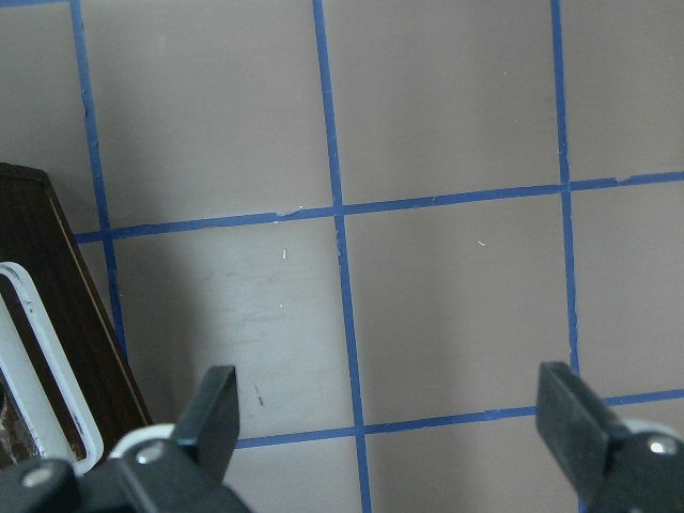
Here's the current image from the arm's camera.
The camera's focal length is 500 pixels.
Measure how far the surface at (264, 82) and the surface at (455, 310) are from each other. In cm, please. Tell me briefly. Roughly 30.3 cm in a straight line.
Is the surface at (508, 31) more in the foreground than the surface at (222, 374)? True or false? false
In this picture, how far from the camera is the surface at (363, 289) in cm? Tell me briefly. 52.0 cm or so.
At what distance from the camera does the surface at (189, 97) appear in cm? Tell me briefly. 49.6 cm from the camera.
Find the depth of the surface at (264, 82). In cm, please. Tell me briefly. 49.7 cm, roughly.
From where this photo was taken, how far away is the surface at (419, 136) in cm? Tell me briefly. 50.8 cm.
